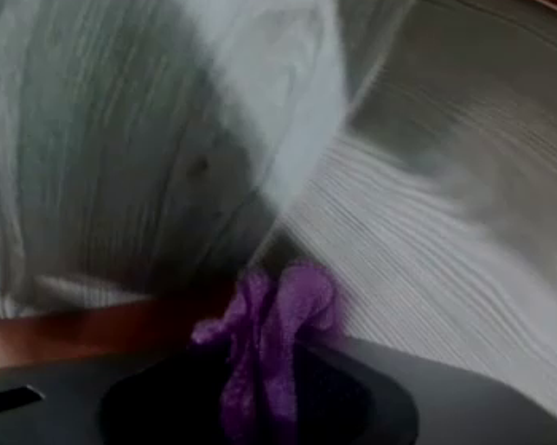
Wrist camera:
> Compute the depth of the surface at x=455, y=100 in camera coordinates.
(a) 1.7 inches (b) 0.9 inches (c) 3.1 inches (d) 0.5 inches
c
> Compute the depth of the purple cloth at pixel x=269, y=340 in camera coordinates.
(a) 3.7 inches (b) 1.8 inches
a
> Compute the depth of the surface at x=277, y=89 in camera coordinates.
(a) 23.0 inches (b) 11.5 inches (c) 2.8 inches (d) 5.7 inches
c
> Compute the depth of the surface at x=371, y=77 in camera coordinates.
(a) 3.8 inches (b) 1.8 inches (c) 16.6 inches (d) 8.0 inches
a
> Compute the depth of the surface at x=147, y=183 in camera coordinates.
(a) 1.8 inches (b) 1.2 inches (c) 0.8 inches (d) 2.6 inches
d
